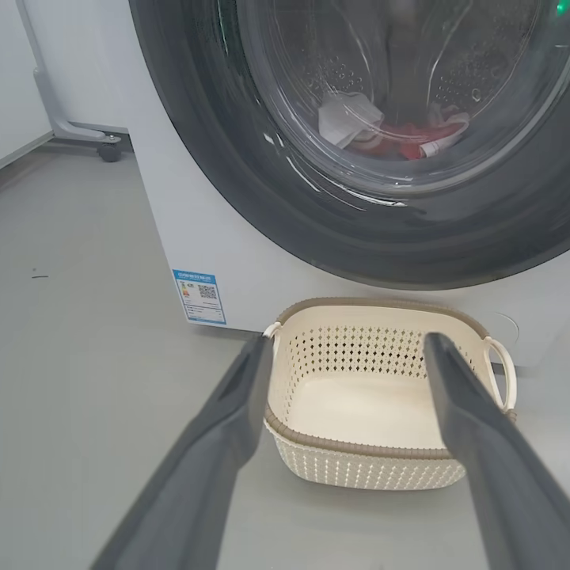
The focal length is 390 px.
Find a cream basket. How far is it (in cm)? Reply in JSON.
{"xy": [351, 416], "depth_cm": 52.1}
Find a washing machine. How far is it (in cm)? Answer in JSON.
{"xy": [403, 149], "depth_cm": 43.0}
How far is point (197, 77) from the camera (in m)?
0.349
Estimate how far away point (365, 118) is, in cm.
44.6
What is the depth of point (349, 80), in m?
0.422
